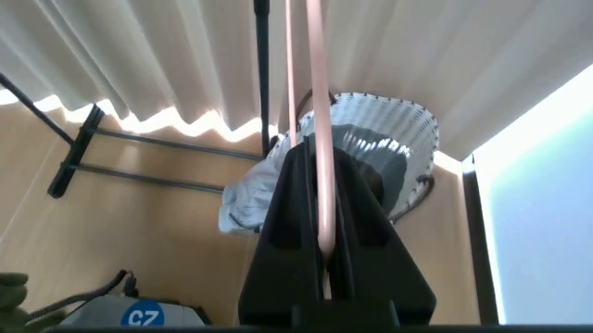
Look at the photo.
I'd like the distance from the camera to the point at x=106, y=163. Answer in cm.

112.1 centimeters

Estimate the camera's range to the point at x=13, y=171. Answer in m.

1.089 meters

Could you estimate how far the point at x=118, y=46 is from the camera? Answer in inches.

34.4 inches

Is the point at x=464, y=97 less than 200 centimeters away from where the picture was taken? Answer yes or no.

yes

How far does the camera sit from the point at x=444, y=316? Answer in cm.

98.7 centimeters

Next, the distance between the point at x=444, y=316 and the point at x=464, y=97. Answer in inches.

27.7 inches

